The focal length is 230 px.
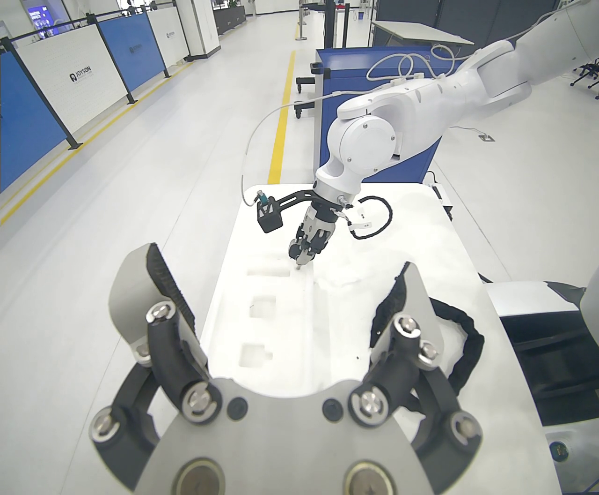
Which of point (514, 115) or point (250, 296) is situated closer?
point (250, 296)

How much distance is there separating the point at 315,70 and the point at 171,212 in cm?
130.2

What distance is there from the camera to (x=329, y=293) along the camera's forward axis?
490 mm

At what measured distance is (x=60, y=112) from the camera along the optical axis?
92.06 inches

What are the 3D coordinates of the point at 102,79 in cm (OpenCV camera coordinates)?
(-254.2, -236.6, 282.6)

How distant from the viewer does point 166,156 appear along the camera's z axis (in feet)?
7.167

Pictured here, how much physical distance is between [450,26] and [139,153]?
4.389m

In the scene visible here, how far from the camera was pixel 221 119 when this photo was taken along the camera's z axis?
2630mm

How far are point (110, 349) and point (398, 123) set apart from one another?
1405mm

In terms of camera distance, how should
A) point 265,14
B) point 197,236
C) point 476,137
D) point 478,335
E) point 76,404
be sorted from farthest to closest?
point 265,14
point 476,137
point 197,236
point 76,404
point 478,335

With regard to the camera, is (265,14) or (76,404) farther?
(265,14)

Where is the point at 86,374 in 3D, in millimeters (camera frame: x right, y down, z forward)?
(-926, 568, 966)

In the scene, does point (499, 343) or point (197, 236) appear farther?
point (197, 236)

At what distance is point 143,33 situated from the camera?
344.9cm

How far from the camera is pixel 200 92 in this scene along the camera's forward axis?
3.390m

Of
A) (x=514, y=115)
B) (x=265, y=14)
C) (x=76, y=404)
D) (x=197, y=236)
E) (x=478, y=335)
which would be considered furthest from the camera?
(x=265, y=14)

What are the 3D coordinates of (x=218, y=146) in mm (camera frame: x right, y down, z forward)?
(-687, -1051, 2218)

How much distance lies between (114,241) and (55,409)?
1.009 metres

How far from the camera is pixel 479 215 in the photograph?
143.5 centimetres

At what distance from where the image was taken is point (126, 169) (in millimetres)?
2101

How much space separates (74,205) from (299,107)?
2.378 meters

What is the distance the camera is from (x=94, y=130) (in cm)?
283.7

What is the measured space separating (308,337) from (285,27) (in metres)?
8.176
